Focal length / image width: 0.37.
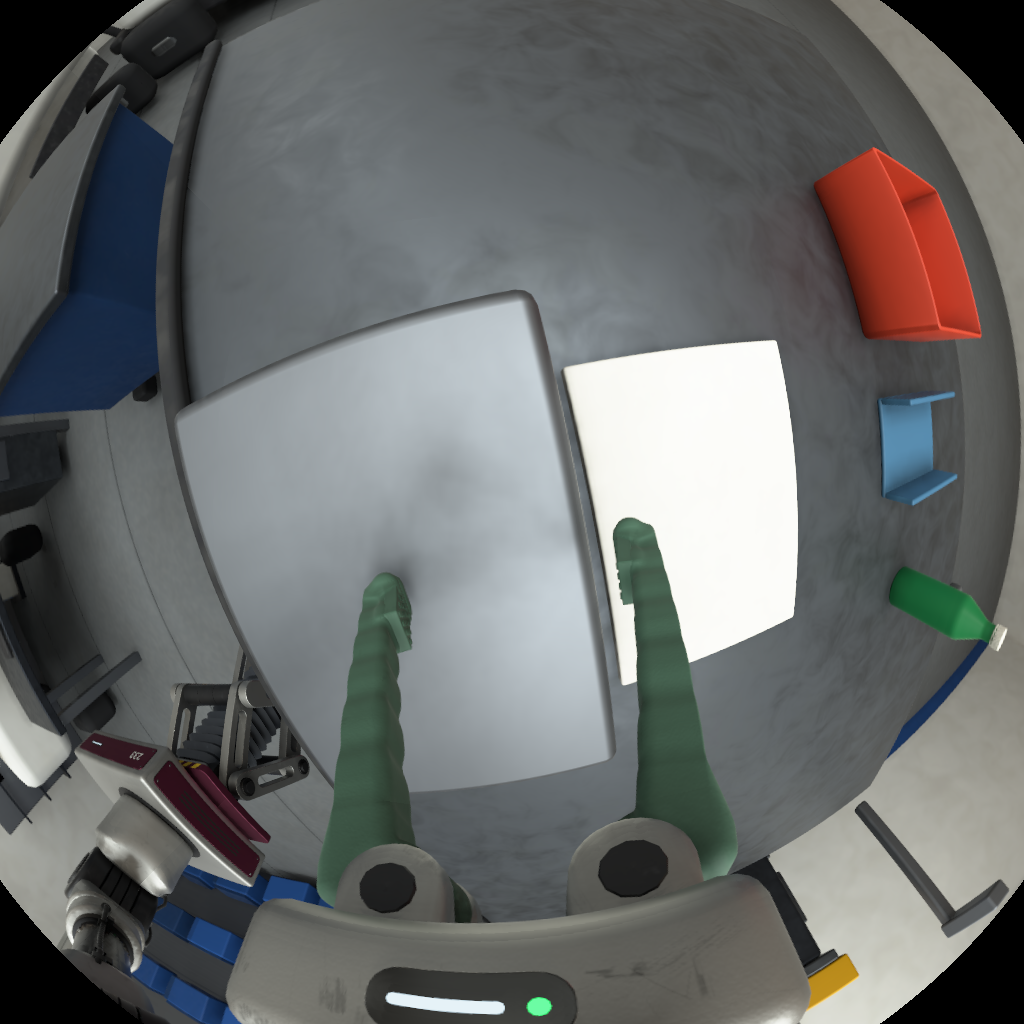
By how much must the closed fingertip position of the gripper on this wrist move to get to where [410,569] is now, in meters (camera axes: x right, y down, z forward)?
(-0.048, 0.001, 0.008)

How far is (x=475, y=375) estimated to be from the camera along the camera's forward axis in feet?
0.532

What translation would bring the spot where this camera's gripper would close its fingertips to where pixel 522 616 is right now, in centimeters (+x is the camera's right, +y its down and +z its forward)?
(0.7, 2.7, 1.7)

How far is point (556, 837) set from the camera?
1.381 feet

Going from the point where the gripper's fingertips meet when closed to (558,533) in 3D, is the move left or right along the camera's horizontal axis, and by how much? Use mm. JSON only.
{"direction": "right", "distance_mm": 24}

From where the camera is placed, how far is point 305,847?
1730 millimetres

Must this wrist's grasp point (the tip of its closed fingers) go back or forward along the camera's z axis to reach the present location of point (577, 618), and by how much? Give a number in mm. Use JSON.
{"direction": "forward", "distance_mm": 19}

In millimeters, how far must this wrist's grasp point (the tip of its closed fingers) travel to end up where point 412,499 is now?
55

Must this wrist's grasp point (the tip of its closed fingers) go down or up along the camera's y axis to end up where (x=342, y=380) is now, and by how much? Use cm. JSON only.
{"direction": "up", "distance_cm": 8.8}

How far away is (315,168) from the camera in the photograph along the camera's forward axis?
0.740ft

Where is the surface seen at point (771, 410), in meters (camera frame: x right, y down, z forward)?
(0.241, -0.094, 0.288)

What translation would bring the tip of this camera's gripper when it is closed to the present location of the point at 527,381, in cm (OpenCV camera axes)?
(0.8, -8.5, -0.7)

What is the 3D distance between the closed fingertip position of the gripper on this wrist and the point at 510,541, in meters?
0.015

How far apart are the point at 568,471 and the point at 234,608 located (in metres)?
0.206

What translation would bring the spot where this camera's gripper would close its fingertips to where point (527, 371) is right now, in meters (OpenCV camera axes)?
(0.008, -0.090, -0.008)

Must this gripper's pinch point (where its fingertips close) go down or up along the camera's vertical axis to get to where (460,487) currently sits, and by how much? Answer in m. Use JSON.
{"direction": "up", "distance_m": 0.038}

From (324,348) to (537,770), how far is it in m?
0.281

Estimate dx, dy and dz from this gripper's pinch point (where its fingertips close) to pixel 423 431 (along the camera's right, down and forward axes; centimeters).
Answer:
(-3.9, -6.3, -0.5)

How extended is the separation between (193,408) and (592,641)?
0.259 metres

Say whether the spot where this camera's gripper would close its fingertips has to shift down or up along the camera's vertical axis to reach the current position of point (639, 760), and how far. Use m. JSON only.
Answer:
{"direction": "down", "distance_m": 0.018}
